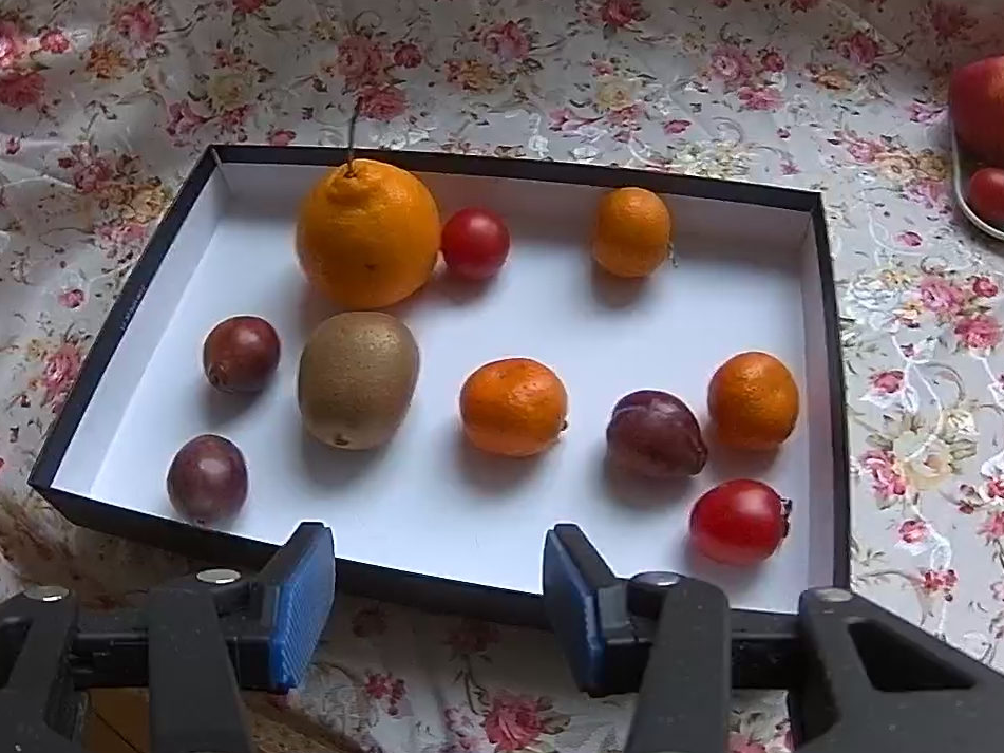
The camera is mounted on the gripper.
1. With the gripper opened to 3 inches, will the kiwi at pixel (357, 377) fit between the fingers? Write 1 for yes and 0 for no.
1
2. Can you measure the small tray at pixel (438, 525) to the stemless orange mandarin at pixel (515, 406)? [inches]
around 2.3 inches
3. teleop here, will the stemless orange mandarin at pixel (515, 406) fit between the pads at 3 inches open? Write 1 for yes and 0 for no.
1
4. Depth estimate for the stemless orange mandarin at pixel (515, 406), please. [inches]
around 12.1 inches
